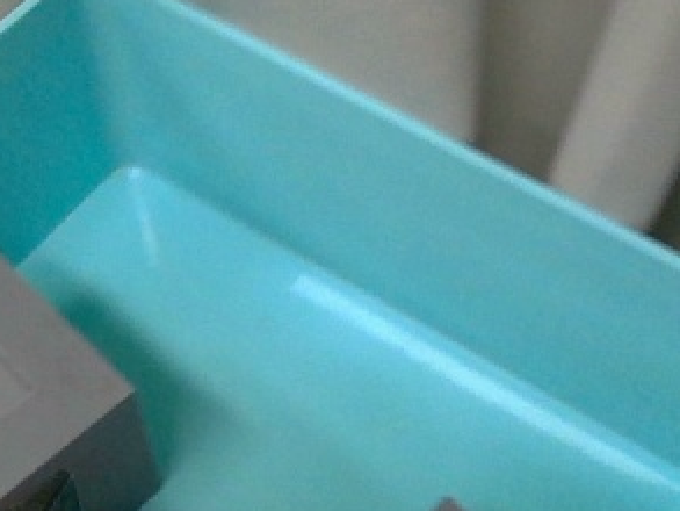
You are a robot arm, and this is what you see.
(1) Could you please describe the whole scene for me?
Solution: The photo looks down into a turquoise, straight-sided container with light reflecting off its inner surface. A grey, block-shaped object is partly in view at the left and casts a shadow, and pale beige shapes are blurred in the background. Small bits of something darker show at the bottom edge.
(2) Tell me how far into the scene the box at (x=321, y=161) sits, measured from the camera. In millimeters, please. Roughly is fine.
Solution: about 333 mm
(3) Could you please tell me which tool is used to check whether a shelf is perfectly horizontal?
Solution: A spirit level
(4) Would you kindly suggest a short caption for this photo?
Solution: Looking into a turquoise bin
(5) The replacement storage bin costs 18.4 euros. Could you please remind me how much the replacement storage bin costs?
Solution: 18.4 euros
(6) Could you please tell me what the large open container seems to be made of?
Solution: It seems to be made of smooth, slightly shiny plastic.
(7) At what distance from the camera does the point at (x=156, y=138) appear? In millimeters, please. Roughly is fine.
Solution: about 384 mm
(8) Depth estimate for the point at (x=525, y=275), please. In millimeters, please. Roughly is fine.
Solution: about 314 mm
